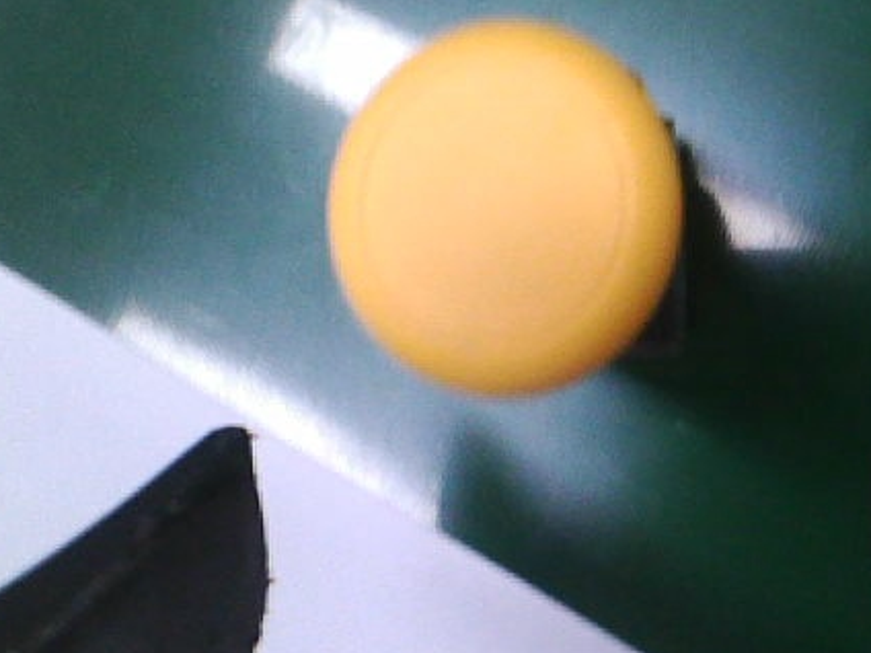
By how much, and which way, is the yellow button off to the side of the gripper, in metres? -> 0.008 meters to the left
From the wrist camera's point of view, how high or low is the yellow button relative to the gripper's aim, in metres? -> 0.033 meters up
